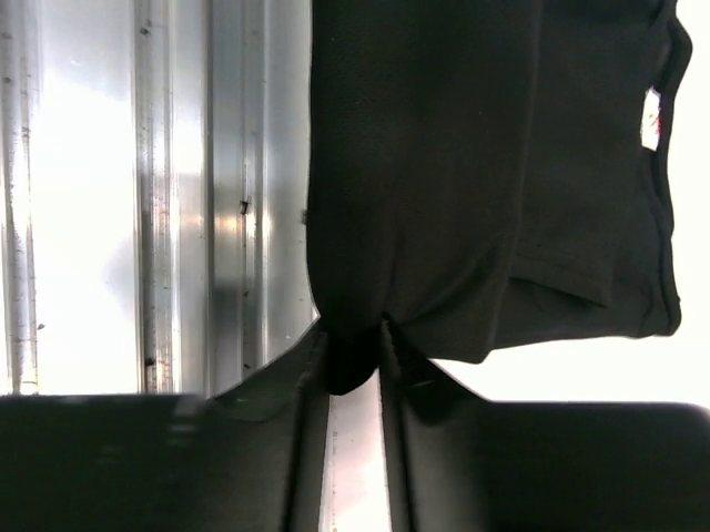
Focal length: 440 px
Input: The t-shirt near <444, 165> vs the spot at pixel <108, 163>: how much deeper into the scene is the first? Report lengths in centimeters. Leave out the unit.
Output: 5.5
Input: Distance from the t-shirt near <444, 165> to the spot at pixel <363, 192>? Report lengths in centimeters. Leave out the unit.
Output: 3.9
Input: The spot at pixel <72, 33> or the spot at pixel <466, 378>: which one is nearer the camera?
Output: spot at pixel <72, 33>
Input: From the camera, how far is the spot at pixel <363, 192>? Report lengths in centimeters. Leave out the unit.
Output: 15.4
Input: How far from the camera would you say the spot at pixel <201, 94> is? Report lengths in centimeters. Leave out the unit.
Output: 12.9
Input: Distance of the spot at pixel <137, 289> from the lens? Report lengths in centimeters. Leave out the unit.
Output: 12.3
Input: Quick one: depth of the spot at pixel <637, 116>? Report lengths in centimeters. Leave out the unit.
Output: 22.3
